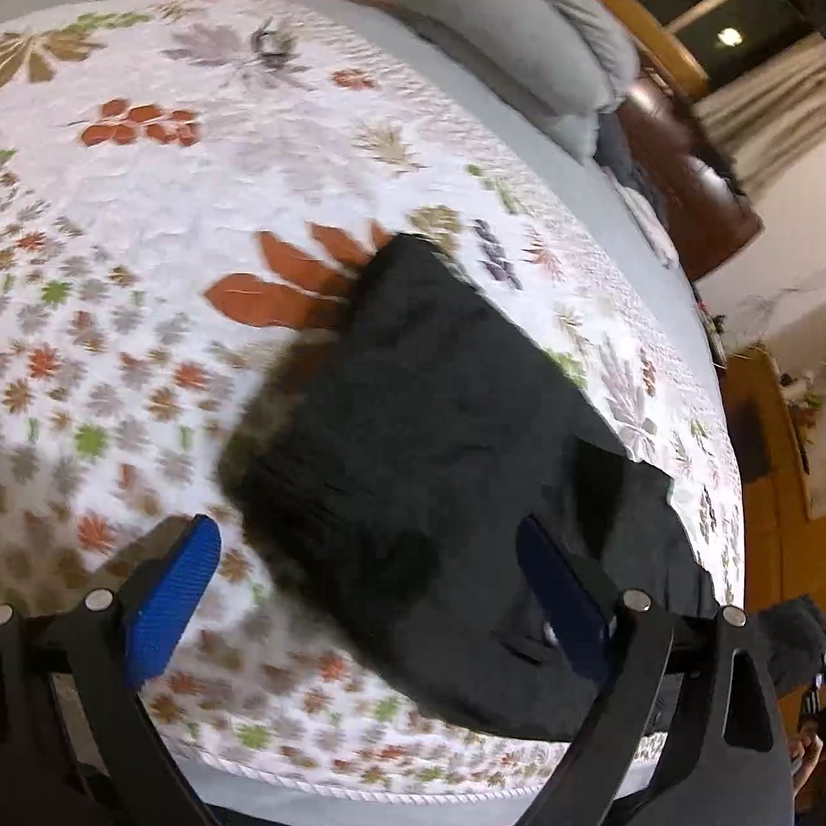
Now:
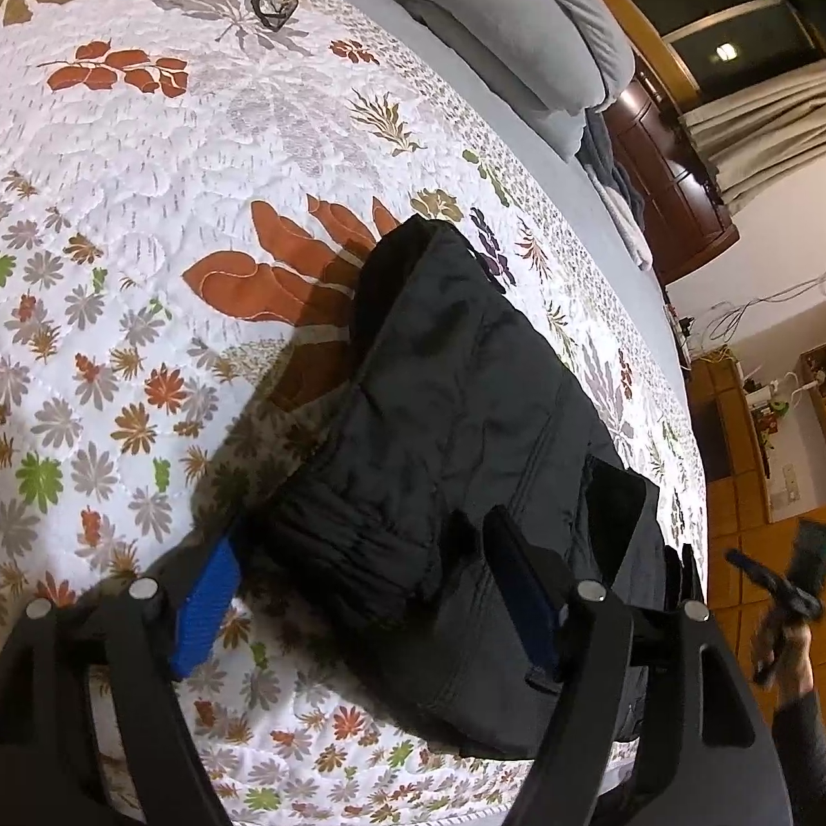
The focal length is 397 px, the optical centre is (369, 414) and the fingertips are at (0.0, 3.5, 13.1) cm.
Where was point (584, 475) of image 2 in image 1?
[565, 454]
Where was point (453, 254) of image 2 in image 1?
[421, 262]
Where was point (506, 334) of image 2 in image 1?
[476, 329]
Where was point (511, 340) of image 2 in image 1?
[482, 334]
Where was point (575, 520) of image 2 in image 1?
[557, 497]
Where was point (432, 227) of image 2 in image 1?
[403, 240]
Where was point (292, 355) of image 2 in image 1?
[295, 353]
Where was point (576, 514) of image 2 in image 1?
[558, 491]
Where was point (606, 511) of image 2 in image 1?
[589, 487]
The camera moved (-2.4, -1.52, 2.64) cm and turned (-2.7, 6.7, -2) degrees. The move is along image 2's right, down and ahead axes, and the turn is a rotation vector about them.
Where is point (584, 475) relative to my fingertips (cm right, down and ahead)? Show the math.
Match in image 1: (565, 454)
Lens distortion: too large to triangulate
Depth by eye ≈ 17.0 cm
Right of the camera ≈ 10.4 cm
Down from the camera ≈ 3.0 cm
Offset = (right, down, depth) - fingertips = (10.4, 3.0, 17.0) - (0.0, 3.5, 13.1) = (10.4, -0.5, 3.9) cm
Between the fingers? no
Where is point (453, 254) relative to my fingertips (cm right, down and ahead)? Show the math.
Match in image 1: (421, 262)
Lens distortion: small
With the camera's turn undone = (421, 262) rotated by (2.7, -6.7, 2) degrees = (380, 243)
Parallax in x = 380 - 453 = -73 px
Pixels from centre = 380 - 369 = 11 px
Depth = (focal length · move right - pixels from centre · move ahead) / parallax = (397 · (-2.4) - 11 · 2.64) / (-73) = (-952.8 - 29.04) / (-73) = -981.84 / (-73) = 13.4 cm
Right of the camera ≈ 3.1 cm
Down from the camera ≈ -5.9 cm
Offset = (right, down, depth) - fingertips = (3.1, -5.9, 13.4) - (0.0, 3.5, 13.1) = (3.1, -9.4, 0.3) cm
Between the fingers? no
